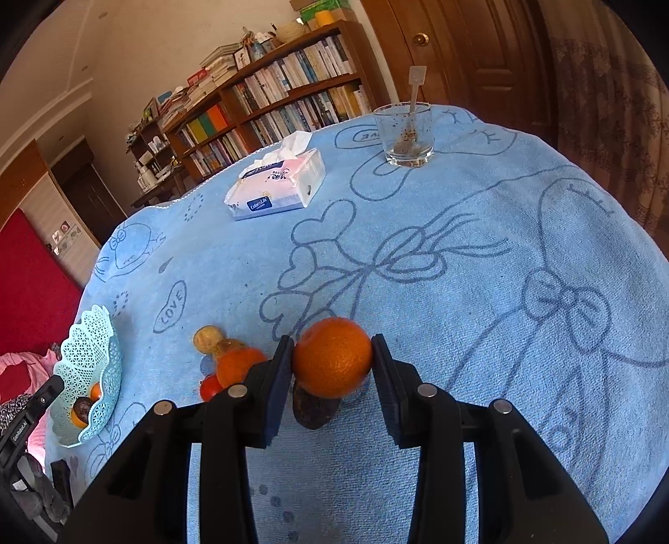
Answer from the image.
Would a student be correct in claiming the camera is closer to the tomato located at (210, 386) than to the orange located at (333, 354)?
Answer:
No
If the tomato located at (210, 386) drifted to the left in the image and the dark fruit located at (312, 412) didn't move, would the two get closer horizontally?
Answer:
No
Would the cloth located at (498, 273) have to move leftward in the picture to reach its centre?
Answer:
Yes
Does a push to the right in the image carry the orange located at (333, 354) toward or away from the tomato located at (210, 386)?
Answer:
Away from
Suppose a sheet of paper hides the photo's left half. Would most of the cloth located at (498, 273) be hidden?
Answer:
No
